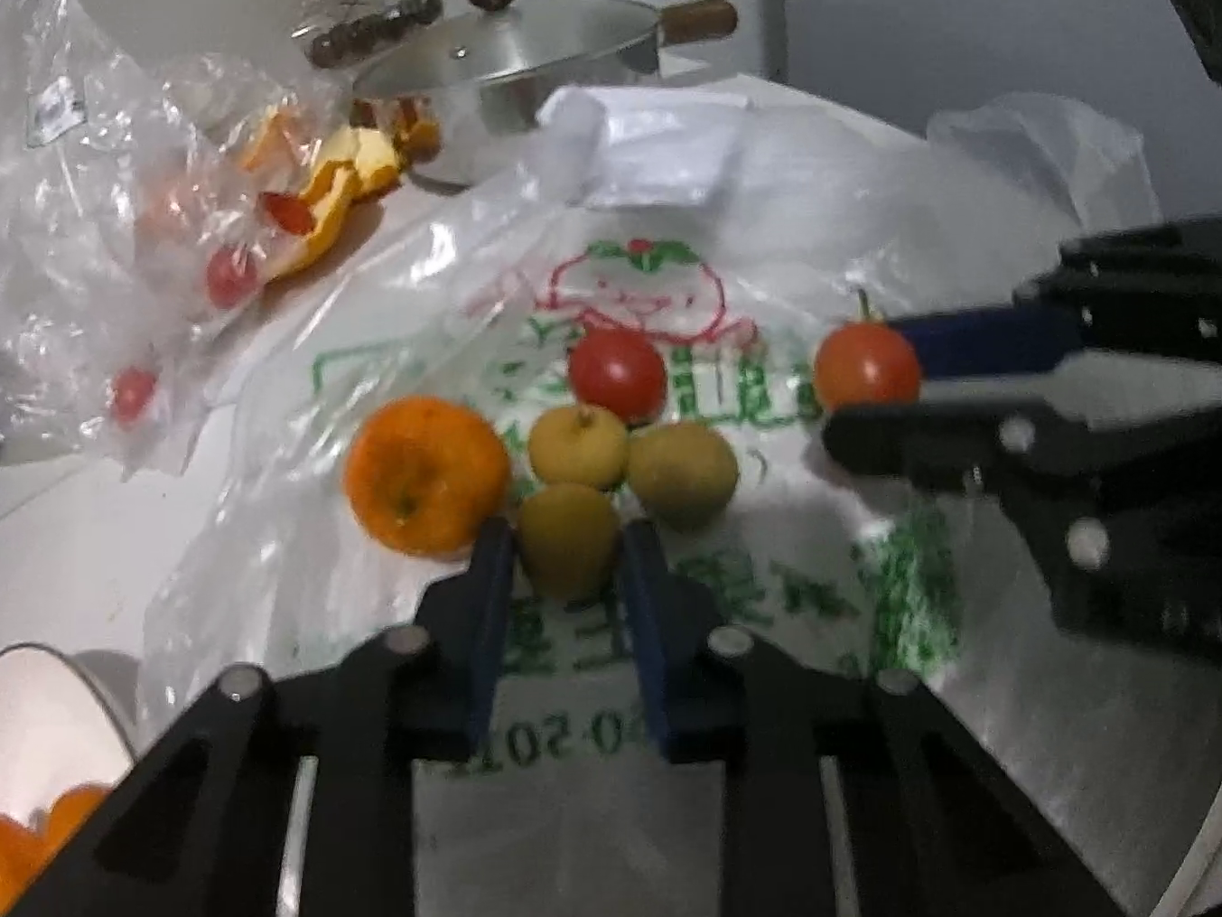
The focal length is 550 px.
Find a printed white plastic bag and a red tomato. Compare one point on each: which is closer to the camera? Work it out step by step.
Printed white plastic bag: pixel (571, 802), depth ≈ 9.6 cm
Red tomato: pixel (617, 375), depth ≈ 14.3 cm
Comparison: 9.6 < 14.3
Closer to the camera: printed white plastic bag
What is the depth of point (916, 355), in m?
0.122
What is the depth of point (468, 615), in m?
0.087
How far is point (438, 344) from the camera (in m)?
0.145
